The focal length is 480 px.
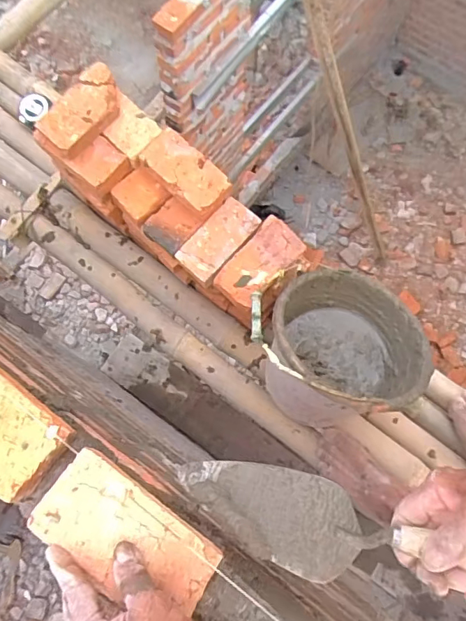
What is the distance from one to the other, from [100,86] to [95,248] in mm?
340

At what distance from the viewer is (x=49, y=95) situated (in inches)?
46.58

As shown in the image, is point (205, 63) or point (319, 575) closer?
point (319, 575)

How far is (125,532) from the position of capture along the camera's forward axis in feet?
1.37

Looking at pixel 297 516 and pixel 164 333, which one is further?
pixel 164 333

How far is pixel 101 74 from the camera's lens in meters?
0.87

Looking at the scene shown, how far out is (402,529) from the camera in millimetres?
422

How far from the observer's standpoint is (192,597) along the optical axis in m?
0.40

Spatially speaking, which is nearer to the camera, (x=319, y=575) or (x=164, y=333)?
(x=319, y=575)

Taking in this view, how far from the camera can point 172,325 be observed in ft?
3.37

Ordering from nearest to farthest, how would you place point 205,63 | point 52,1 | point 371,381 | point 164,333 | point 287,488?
point 287,488 → point 371,381 → point 164,333 → point 52,1 → point 205,63

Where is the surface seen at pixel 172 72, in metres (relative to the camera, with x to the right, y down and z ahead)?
(-0.224, -0.885, 1.782)

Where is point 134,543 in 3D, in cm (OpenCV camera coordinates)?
(-8.5, 20.1, 41.3)

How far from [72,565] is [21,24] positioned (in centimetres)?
155.5

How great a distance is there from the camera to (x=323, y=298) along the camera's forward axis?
0.94 metres

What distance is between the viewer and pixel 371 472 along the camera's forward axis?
88.5cm

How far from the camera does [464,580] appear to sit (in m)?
0.40

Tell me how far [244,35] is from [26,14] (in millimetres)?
863

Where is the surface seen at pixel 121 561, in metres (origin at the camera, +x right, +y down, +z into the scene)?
(-0.093, 0.208, 0.397)

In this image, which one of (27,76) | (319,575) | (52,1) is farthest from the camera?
(52,1)

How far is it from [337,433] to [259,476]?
496mm

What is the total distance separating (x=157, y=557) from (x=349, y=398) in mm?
416

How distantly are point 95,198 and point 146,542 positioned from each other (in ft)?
2.34
